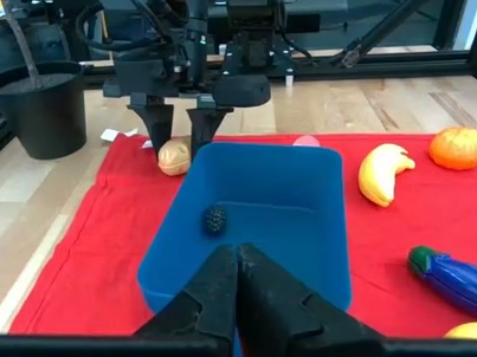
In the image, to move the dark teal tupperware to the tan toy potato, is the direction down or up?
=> Up
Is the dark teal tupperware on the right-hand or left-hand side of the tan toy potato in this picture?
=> Right
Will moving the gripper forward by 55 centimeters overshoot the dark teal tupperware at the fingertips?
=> Yes
